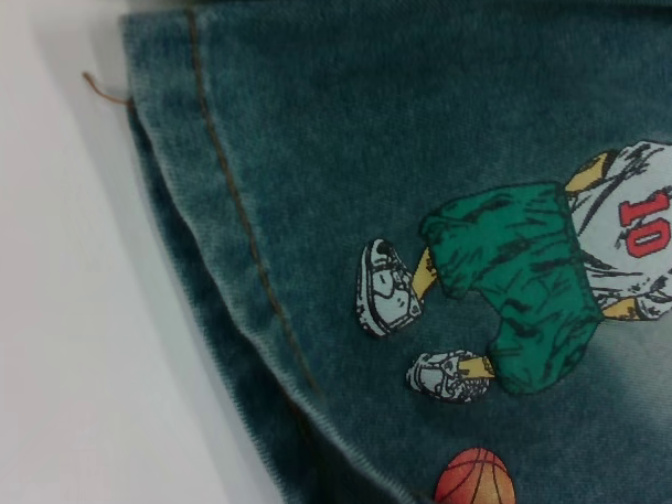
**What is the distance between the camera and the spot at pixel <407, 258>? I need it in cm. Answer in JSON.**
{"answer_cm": 18.8}

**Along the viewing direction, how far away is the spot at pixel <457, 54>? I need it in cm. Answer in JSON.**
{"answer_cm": 20.1}

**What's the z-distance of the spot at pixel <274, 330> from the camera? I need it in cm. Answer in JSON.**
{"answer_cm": 16.7}

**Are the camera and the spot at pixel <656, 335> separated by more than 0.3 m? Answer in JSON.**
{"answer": false}

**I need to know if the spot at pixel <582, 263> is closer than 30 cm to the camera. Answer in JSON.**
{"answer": true}

